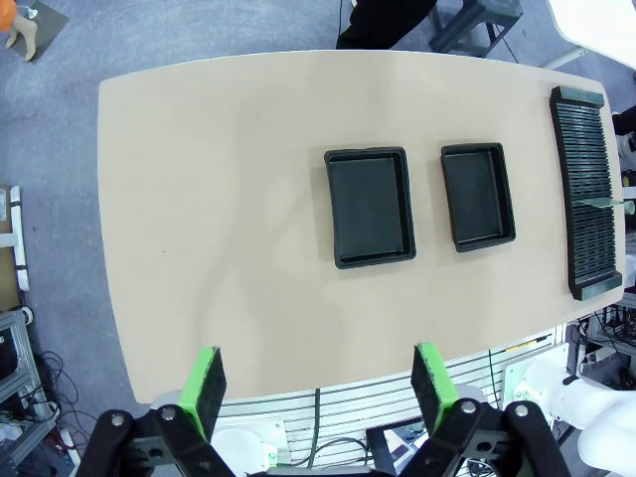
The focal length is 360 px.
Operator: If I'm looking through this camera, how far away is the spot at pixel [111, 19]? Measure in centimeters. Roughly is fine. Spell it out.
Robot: one hundred twenty-six centimetres
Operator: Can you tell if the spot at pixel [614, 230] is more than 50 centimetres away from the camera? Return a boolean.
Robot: true
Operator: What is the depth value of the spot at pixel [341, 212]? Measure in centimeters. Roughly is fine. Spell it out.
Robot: fifty-nine centimetres
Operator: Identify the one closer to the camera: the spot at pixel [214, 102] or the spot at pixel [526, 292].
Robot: the spot at pixel [214, 102]
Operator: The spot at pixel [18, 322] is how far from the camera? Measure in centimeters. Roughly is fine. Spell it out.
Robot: one hundred sixteen centimetres
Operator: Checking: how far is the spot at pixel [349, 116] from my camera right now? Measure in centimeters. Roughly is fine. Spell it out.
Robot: fifty-nine centimetres
